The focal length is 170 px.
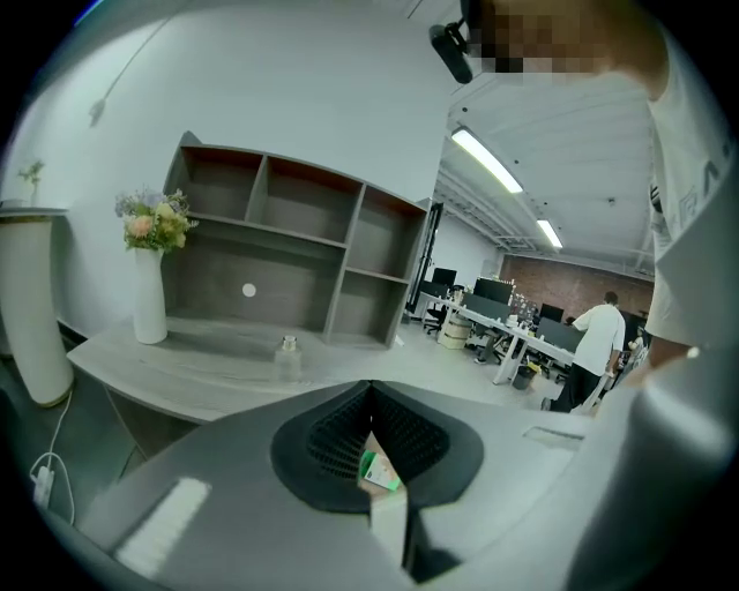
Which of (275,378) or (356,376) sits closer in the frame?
(275,378)

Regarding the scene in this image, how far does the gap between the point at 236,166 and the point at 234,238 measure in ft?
0.82

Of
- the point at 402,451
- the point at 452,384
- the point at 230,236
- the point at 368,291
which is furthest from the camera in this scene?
the point at 452,384

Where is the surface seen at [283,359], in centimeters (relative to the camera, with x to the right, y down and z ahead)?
(-18.1, 13.8, 34.1)

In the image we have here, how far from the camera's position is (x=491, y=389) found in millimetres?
1686

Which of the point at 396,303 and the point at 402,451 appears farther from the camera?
the point at 396,303

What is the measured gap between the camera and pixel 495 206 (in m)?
2.71

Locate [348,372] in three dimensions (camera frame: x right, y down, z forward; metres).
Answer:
(-0.054, 0.210, 0.450)

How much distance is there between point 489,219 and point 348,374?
4437 mm

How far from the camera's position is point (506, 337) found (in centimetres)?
227.5

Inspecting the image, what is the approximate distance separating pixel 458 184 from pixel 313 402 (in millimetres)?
3336

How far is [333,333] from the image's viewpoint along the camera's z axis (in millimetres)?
675

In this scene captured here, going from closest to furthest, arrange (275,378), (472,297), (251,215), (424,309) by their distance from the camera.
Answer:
(275,378) < (251,215) < (472,297) < (424,309)

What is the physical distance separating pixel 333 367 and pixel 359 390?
1.303 feet

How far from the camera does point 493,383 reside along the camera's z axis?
6.005ft

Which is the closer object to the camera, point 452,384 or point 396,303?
point 396,303

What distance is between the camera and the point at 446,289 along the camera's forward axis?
300.7cm

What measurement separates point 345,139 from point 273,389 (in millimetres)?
823

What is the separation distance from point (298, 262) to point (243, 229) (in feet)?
0.73

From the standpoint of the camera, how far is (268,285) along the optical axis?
1.876ft

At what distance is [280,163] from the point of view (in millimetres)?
412

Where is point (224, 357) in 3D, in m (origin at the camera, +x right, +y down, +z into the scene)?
(-0.351, 0.152, 0.343)

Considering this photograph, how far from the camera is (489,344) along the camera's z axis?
7.831 feet
